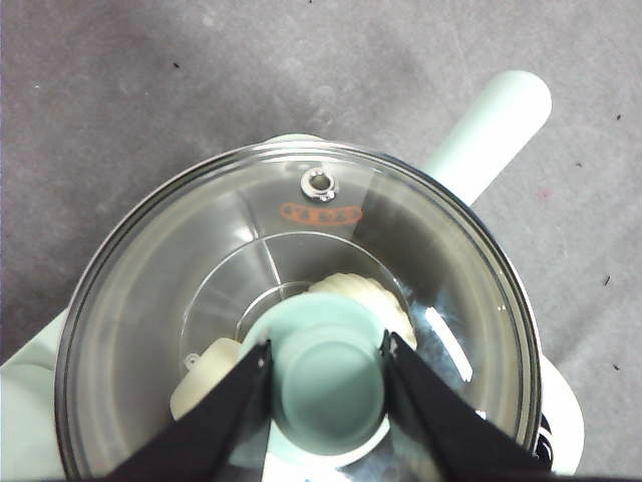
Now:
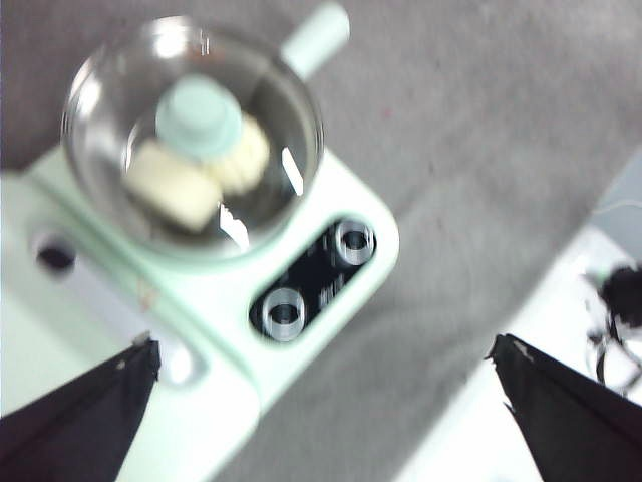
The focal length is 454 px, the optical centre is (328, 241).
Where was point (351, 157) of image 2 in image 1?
hidden
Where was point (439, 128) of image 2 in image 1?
[619, 216]
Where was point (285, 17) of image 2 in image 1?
[402, 53]
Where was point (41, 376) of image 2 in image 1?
out of view
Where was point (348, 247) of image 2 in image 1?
hidden
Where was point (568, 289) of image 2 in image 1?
out of view
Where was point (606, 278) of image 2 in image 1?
out of view
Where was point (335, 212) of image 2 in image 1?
hidden
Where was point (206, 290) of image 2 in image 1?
out of view
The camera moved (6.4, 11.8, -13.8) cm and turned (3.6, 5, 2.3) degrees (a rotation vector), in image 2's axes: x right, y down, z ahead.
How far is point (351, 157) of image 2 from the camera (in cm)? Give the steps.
Match in image 1: hidden, so can't triangulate
Estimated depth ~ 46.5 cm
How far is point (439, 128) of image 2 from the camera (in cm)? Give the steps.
Match in image 1: (619, 216)
Lens distortion: small
Without the rotation = (619, 216) rotated by (-3.6, -5, -2.3) degrees = (565, 235)
Disparity in x = 565 - 439 = 126 px
Pixels from centre = 565 - 328 = 237 px
Depth = (focal length * move right - pixels from centre * move ahead) / disparity = (454 * 6.4 - 237 * (-13.8)) / 126 = (2905.6 - (-3270.6)) / 126 = 6176.2 / 126 = 49.0 cm
